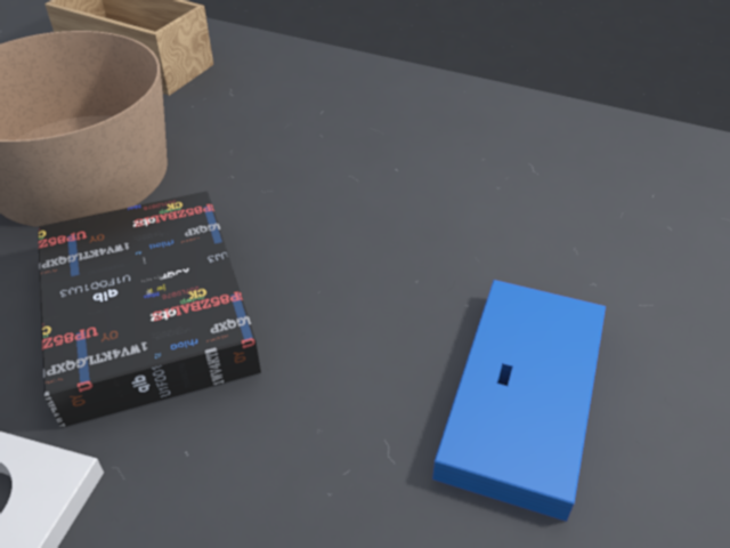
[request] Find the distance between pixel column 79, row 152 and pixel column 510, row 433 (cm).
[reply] 24 cm
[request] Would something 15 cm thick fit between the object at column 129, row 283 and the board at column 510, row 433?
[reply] no
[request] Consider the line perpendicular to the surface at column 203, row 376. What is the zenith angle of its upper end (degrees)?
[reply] 90 deg
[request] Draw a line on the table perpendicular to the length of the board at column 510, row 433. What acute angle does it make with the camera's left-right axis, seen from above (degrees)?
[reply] 20 deg
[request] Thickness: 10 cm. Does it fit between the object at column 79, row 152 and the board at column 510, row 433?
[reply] yes
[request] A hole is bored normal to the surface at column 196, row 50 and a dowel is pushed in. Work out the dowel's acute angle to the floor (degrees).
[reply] 0 deg
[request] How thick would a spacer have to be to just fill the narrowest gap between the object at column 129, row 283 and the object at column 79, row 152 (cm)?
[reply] 2 cm
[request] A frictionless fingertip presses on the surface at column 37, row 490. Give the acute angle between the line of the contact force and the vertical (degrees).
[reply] 0 deg
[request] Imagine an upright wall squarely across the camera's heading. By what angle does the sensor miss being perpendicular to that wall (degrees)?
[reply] 46 deg
